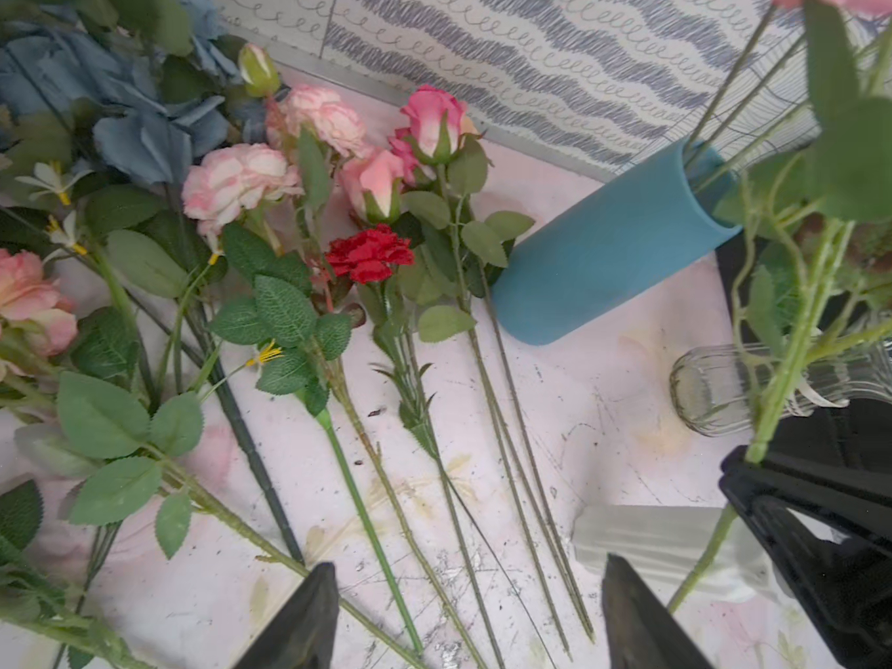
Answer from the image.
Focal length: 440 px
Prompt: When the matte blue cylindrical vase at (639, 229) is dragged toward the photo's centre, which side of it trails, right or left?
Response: right

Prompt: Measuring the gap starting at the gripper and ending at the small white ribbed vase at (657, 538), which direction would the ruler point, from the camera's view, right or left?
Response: right

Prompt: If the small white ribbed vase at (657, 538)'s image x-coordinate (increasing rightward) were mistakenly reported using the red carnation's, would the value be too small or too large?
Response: too small

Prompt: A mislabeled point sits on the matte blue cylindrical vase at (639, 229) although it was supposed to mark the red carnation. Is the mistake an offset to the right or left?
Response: right

